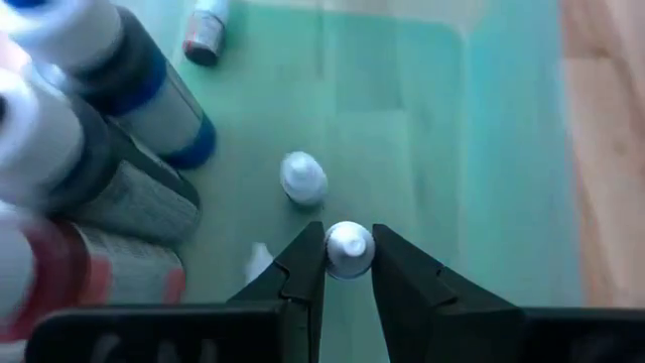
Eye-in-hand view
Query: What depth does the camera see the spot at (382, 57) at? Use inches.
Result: I'd say 8 inches.
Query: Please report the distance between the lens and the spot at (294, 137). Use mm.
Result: It's about 178 millimeters away.
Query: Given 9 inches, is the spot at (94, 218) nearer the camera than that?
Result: Yes
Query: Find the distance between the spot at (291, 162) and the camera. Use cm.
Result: Roughly 13 centimeters from the viewpoint.
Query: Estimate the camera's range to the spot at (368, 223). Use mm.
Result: Somewhere near 163 millimeters.
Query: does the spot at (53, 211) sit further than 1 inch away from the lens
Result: Yes
